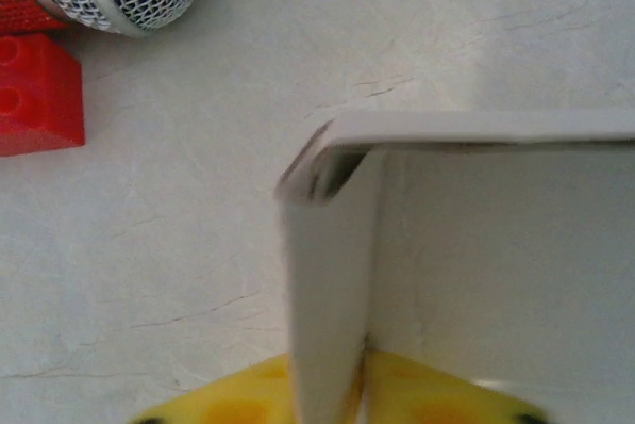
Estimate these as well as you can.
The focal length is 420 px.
To centre the red block at (40, 81) in the next shot, should the wrist yaw left or right?
A. left
B. right
A
Splitting the image down the middle and listing items per half, on which half's list, left or right, does the red block at (40, 81) appear?
A. left
B. right
A
